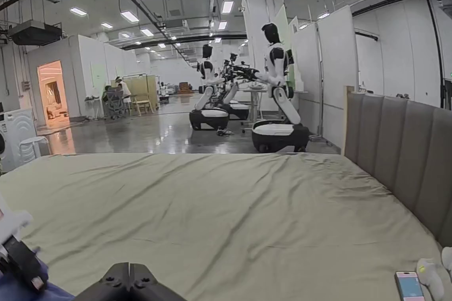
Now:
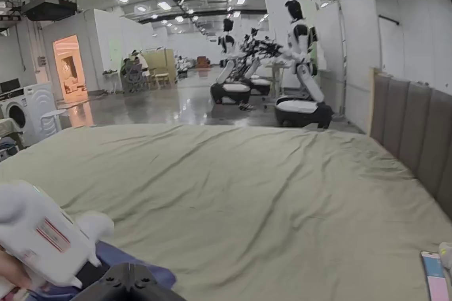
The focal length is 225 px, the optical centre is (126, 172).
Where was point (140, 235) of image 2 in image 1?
[92, 267]
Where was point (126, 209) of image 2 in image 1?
[83, 240]
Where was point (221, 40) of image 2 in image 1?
[199, 67]
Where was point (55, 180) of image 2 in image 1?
[22, 209]
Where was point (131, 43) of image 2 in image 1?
[114, 69]
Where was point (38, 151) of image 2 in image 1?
[11, 179]
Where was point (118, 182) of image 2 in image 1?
[80, 213]
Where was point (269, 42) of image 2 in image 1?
[246, 67]
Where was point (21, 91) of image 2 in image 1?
[2, 117]
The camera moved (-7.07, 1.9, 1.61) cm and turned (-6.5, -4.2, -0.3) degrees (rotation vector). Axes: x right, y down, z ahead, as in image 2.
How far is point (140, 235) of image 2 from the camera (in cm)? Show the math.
Same point in image 1: (92, 267)
Lens distortion: too large to triangulate
Depth by eye ≈ 48.1 cm
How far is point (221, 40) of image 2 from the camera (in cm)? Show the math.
Same point in image 1: (199, 67)
Lens distortion: too large to triangulate
Depth by eye ≈ 331.0 cm
